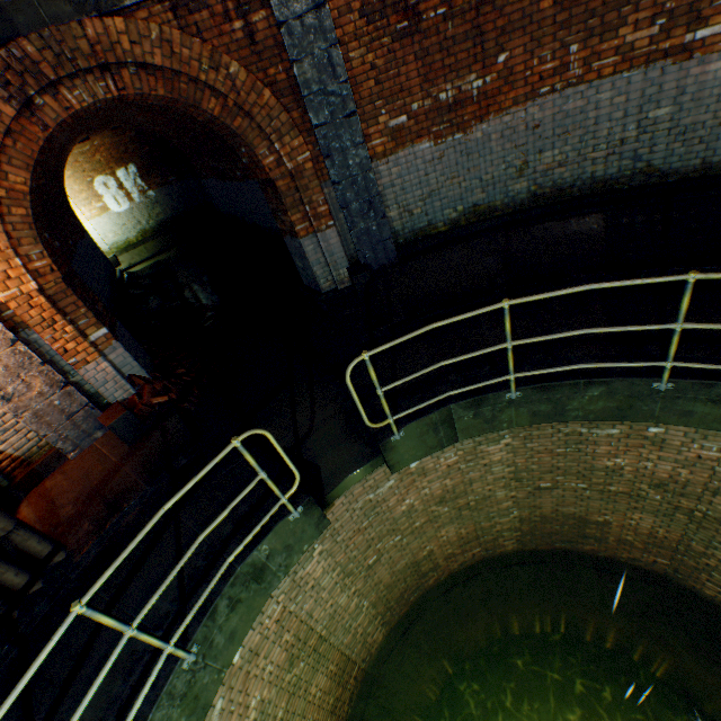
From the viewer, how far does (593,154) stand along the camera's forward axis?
5.40 metres

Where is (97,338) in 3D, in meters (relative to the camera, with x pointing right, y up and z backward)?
(-3.81, 0.32, -5.22)

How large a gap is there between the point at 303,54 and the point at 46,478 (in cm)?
665

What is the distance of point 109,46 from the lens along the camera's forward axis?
4172 mm

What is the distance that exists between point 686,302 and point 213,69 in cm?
589

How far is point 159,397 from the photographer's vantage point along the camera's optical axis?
5758mm

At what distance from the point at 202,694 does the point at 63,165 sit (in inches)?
604

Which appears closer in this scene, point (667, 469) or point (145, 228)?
point (667, 469)

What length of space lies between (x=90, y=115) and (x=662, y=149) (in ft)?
38.8

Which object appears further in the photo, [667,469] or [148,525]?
[667,469]

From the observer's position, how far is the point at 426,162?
581 cm

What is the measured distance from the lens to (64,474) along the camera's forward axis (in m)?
4.94

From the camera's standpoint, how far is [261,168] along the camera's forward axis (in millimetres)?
5633

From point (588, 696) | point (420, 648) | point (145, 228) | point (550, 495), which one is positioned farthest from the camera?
point (145, 228)

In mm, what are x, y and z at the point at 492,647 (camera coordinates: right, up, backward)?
(3873, -8388, -10547)

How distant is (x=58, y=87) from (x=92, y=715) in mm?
6359

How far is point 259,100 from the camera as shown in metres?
4.93

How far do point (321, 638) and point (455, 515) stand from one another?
9.30ft

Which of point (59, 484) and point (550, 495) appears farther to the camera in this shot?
point (550, 495)

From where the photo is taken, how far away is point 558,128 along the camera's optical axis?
531 cm

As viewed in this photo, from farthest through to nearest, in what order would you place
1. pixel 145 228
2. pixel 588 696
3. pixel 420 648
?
pixel 145 228 > pixel 588 696 > pixel 420 648

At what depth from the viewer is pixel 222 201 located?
13.4m

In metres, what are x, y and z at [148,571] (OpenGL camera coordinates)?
(-2.27, -2.26, -3.85)
